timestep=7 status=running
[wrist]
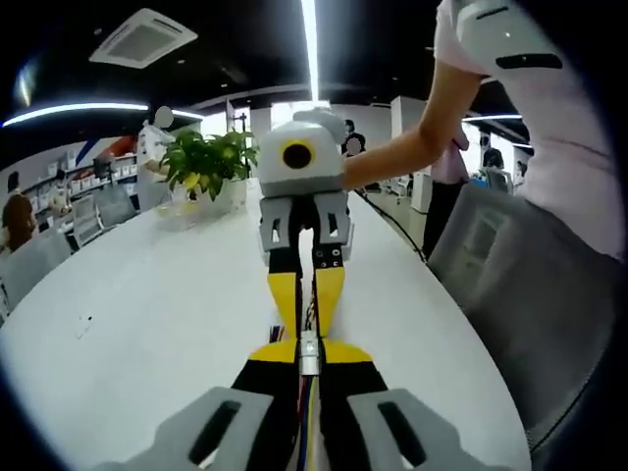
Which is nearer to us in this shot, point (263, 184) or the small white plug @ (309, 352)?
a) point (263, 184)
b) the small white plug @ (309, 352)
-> b
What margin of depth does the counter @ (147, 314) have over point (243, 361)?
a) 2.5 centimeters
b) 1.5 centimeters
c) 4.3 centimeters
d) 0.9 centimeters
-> c
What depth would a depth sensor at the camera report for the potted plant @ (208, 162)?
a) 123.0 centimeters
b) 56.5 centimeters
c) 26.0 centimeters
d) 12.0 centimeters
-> b
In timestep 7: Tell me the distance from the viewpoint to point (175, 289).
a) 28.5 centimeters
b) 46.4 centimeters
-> a
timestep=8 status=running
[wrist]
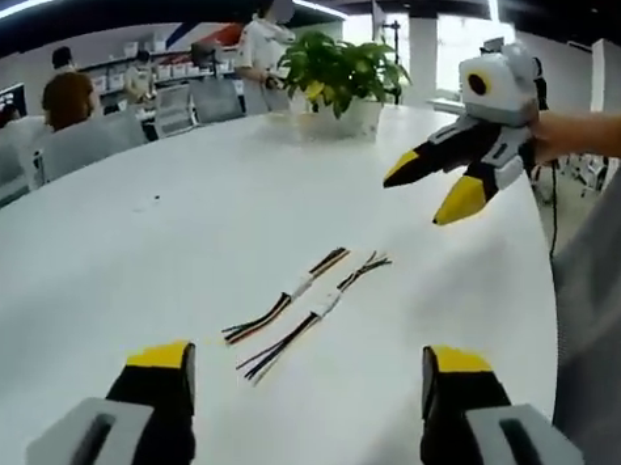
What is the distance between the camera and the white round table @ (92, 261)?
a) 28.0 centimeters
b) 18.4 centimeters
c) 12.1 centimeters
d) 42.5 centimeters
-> a
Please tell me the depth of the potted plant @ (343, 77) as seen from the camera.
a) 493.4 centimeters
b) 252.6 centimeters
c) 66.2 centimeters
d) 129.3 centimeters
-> c
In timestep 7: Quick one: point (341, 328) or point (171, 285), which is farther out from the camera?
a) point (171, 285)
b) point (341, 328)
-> a
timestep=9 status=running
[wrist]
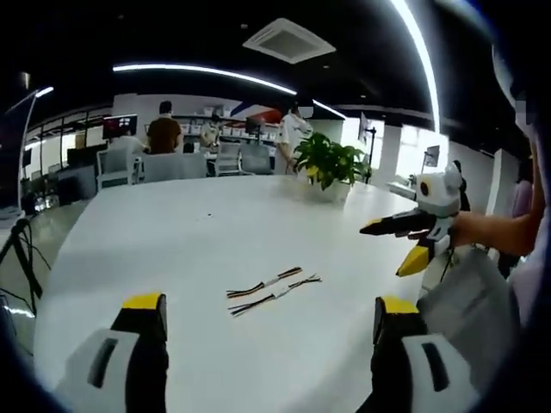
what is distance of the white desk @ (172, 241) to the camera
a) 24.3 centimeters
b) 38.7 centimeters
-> b
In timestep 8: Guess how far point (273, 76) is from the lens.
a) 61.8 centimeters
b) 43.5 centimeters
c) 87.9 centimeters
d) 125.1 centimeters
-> d
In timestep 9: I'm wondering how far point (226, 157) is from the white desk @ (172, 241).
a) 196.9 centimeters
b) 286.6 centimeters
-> b
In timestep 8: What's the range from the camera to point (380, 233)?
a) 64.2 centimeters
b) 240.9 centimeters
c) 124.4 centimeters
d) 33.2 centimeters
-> d
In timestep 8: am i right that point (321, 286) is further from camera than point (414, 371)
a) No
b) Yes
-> b
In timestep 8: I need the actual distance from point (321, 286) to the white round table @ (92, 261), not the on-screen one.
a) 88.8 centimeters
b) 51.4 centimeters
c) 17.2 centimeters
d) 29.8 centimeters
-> d
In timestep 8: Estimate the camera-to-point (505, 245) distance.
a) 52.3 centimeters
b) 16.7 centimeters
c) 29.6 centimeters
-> c
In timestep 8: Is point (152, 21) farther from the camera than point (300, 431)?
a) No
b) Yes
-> b
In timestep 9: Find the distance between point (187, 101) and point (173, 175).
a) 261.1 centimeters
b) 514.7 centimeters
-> b
